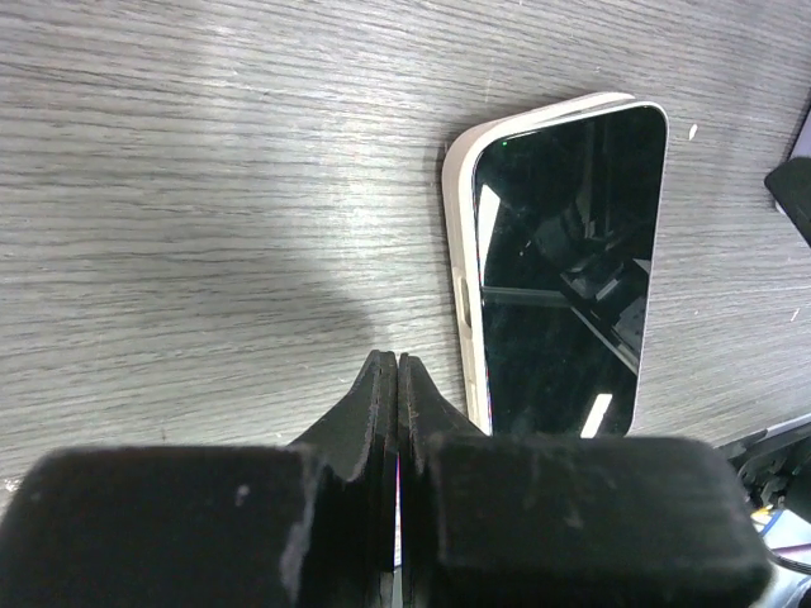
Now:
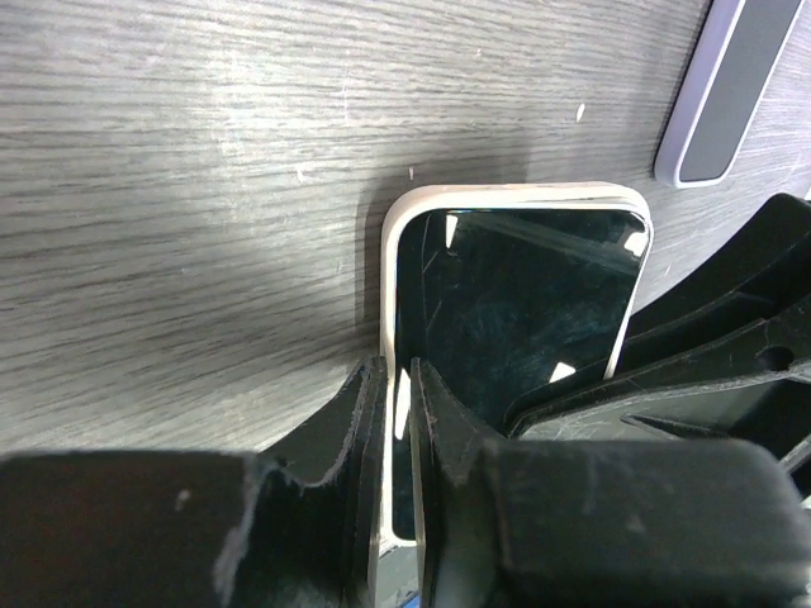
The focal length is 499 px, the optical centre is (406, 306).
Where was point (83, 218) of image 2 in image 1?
[301, 157]
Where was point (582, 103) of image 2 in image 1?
[694, 123]
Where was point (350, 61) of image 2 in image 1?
[493, 66]
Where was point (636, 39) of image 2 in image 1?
[753, 70]
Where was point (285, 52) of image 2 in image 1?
[448, 55]
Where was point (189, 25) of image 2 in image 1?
[388, 32]
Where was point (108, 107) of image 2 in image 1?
[330, 82]
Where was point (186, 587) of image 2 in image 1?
on the gripper
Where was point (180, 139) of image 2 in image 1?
[369, 110]
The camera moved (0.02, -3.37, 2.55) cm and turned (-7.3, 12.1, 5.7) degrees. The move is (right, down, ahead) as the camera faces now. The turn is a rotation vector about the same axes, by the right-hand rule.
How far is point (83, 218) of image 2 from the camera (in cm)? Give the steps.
Same point in image 1: (301, 157)
Lens distortion: small
Corrected for the turn = (301, 157) rotated by (7.3, -12.1, -5.7) degrees = (155, 88)
Parallax in y = 88 - 218 = -130 px
Pixels from centre = 88 - 306 = -218 px
Depth = (focal length * move down - pixels from centre * move ahead) / parallax = (499 * (-3.37) - (-218) * 2.55) / (-130) = (-1681.63 - (-555.9)) / (-130) = -1125.73 / (-130) = 8.7 cm
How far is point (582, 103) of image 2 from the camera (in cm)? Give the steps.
Same point in image 1: (694, 123)
Lens distortion: small
Corrected for the turn = (694, 123) rotated by (7.3, -12.1, -5.7) degrees = (558, 45)
Parallax in y = 45 - 103 = -58 px
Pixels from centre = 45 - 306 = -261 px
Depth = (focal length * move down - pixels from centre * move ahead) / parallax = (499 * (-3.37) - (-261) * 2.55) / (-58) = (-1681.63 - (-665.55)) / (-58) = -1016.08 / (-58) = 17.5 cm
